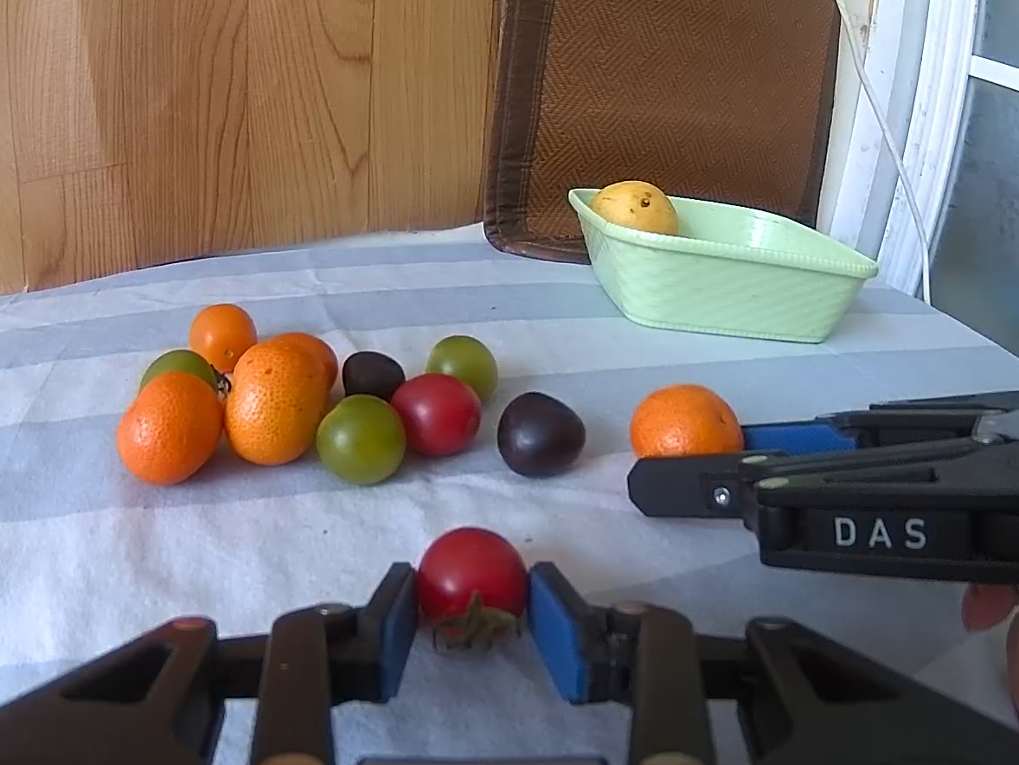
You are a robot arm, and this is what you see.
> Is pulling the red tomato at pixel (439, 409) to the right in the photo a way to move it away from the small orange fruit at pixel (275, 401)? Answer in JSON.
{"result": "yes"}
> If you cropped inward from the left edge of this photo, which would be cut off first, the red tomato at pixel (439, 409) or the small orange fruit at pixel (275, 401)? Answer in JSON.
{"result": "the small orange fruit"}
